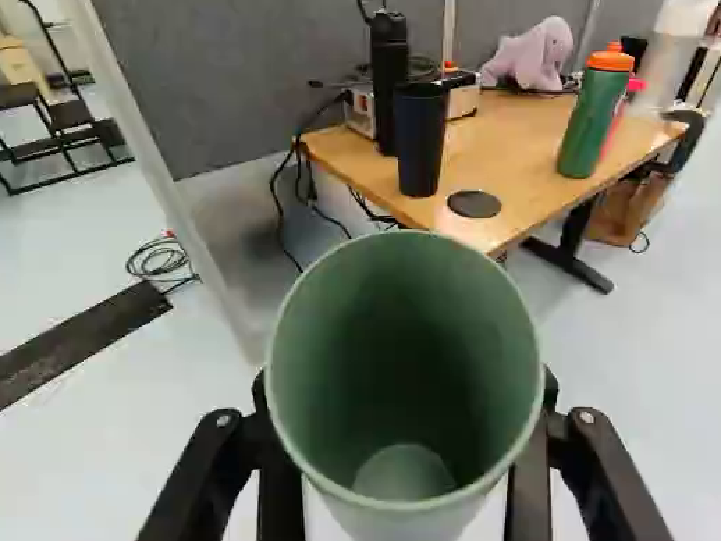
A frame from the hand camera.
Q1. If the arm drove the camera straight at either of the green cup or the black disc at the same speed, which would leave less time to stop before impact?
[A] the green cup
[B] the black disc
A1. A

Q2. Which of the green cup or the black disc would a wiper moving downward from the image's top border reach sooner?
[A] the black disc
[B] the green cup
A2. A

Q3. Rotate this picture by 180°. Which side is the green cup on relative to the orange-lidded green bottle near [595, 118], right or left?
[A] left
[B] right
A3. B

Q4. Suppose a robot must pull the black disc, not push it, so it ends up further off-centre in the image. Which side of the black disc should the gripper hold, left or right?
[A] left
[B] right
A4. B

Q5. After a left-right flip of the image, is the black disc to the right or left of the orange-lidded green bottle near [595, 118]?
[A] right
[B] left
A5. A

Q6. Trimming the image from the bottom edge upward, which of the black disc or the orange-lidded green bottle near [595, 118] stays visible longer?
[A] the orange-lidded green bottle
[B] the black disc
A6. A

